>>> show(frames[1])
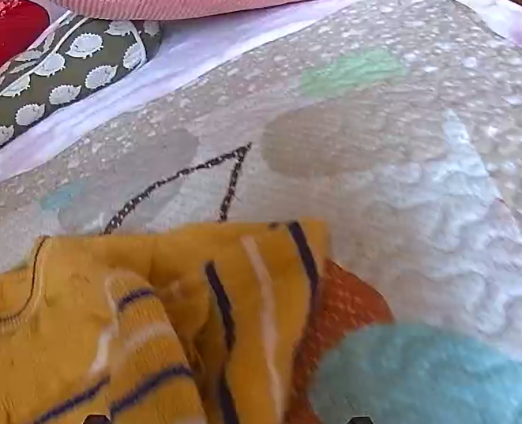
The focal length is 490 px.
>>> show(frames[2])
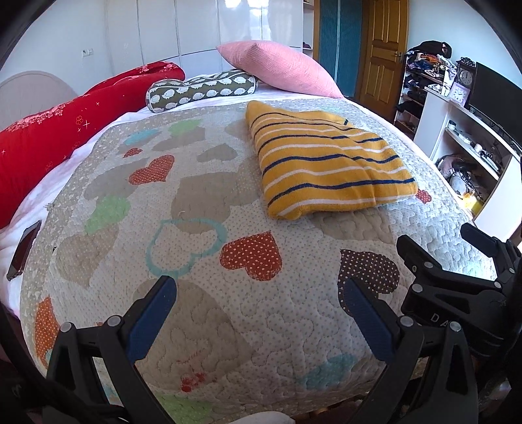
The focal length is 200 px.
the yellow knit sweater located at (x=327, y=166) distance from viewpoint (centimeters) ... 23
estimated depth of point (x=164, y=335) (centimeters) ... 14
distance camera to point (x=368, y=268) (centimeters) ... 18
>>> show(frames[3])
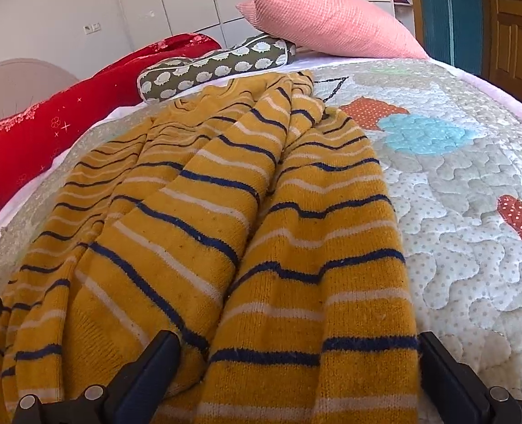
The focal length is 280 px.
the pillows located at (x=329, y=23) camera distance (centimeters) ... 42
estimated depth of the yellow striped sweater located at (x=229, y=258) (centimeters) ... 13
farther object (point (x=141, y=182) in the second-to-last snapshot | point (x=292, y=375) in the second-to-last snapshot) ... point (x=141, y=182) in the second-to-last snapshot
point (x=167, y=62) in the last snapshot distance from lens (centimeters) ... 65
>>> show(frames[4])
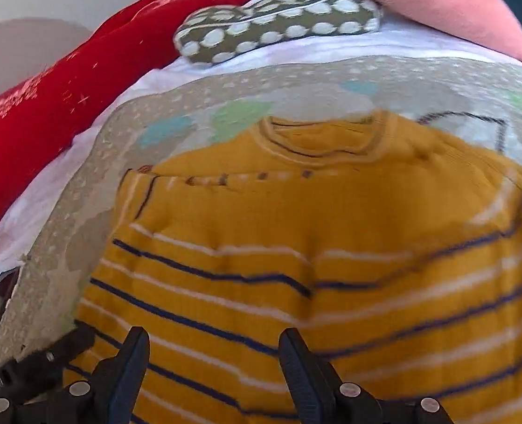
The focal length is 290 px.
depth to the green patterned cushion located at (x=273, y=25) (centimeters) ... 46
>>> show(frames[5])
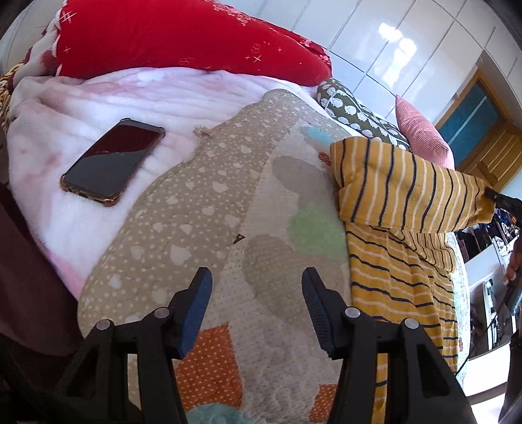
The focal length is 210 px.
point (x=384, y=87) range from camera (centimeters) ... 154
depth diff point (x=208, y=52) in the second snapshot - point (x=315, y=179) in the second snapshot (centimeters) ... 129
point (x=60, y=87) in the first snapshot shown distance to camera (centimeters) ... 56
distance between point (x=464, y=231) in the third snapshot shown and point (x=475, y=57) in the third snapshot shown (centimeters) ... 325
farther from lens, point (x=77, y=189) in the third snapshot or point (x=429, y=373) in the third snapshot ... point (x=77, y=189) in the third snapshot
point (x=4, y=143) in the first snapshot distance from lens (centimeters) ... 57
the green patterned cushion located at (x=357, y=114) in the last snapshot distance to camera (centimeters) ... 56
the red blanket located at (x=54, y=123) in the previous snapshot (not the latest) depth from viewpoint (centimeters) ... 51
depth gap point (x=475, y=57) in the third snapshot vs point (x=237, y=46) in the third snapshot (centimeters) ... 136
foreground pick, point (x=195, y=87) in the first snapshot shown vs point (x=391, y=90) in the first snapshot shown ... point (x=391, y=90) in the first snapshot shown
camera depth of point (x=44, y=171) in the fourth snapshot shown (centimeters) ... 53
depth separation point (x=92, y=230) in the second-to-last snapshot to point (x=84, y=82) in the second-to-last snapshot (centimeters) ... 20
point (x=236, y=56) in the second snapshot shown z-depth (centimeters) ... 57
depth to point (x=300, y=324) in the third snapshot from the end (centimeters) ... 10
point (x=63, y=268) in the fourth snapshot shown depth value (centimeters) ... 30
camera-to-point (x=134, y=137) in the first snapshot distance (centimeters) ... 42
